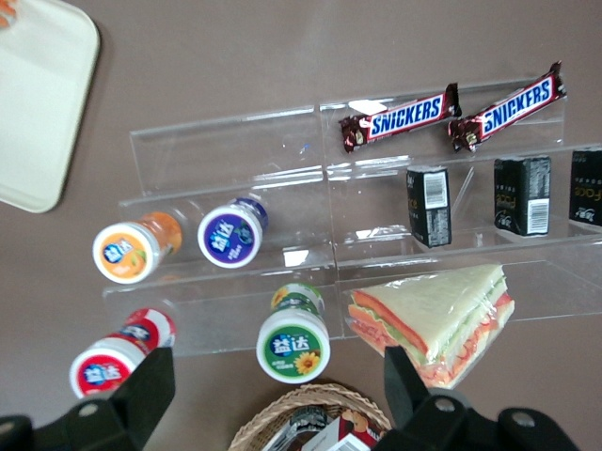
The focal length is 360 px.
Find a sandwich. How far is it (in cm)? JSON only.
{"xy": [444, 315], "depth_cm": 27.0}
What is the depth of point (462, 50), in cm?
44.0
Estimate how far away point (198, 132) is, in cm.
46.8
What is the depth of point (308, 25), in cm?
44.0
